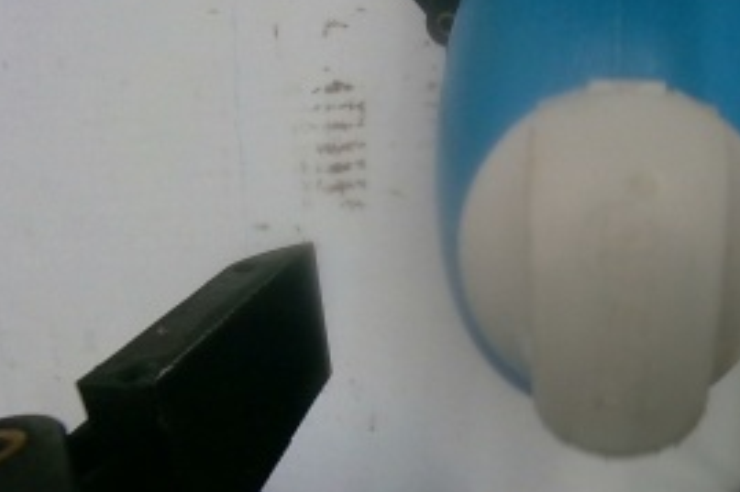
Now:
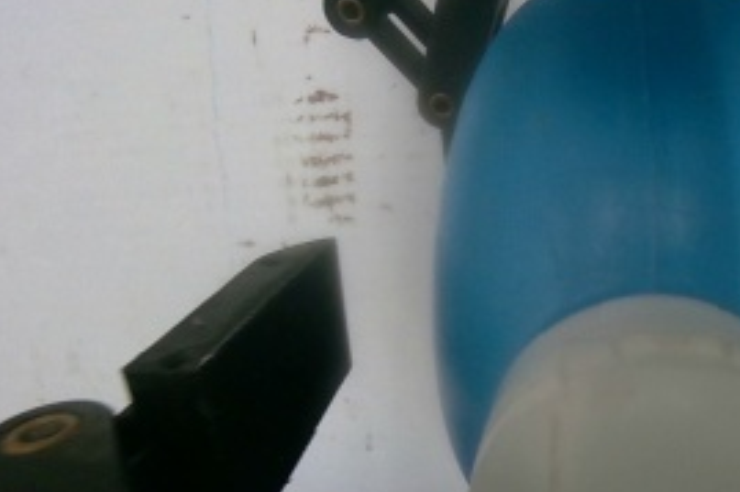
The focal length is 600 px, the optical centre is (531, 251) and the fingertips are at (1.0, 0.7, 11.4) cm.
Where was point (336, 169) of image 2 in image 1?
[350, 156]
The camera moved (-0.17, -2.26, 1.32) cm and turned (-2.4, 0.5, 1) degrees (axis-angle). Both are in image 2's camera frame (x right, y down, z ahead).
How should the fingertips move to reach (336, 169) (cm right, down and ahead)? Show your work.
In image 1: (350, 156)
Lens distortion: small
Corrected for the turn = (350, 156) rotated by (2.4, -0.5, -1) degrees = (341, 133)
Disparity in y = 133 - 169 = -36 px
Pixels from centre = 133 - 251 = -118 px
Depth = (focal length * move down - pixels from centre * move ahead) / disparity = (600 * (-2.26) - (-118) * 1.32) / (-36) = (-1356 - (-155.76)) / (-36) = -1200.24 / (-36) = 33.3 cm
Right of the camera = (x - centre x) * depth / focal length = (336 - 531) * 33.3 / 600 = -10.8 cm
Down from the camera = (y - centre y) * depth / focal length = (169 - 251) * 33.3 / 600 = -4.6 cm
From the fingertips = (right, down, depth) - fingertips = (-10.8, -4.6, 33.3) - (1.0, 0.7, 11.4) = (-11.8, -5.3, 21.9) cm
Between the fingers? no
